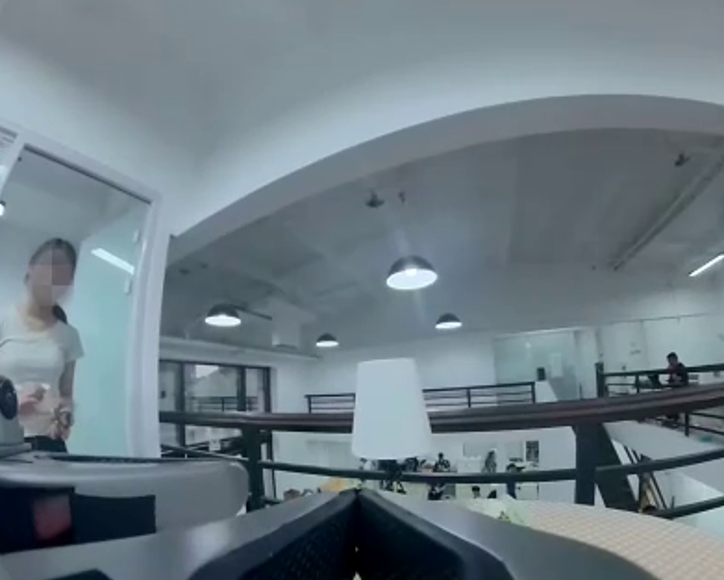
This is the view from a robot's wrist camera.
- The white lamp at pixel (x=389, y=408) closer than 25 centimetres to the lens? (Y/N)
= N
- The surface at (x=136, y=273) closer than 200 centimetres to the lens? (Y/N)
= Y
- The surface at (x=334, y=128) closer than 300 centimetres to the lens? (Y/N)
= Y
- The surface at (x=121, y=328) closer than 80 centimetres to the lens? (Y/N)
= N
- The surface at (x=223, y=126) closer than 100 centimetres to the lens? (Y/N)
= N
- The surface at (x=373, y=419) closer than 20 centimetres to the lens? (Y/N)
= N
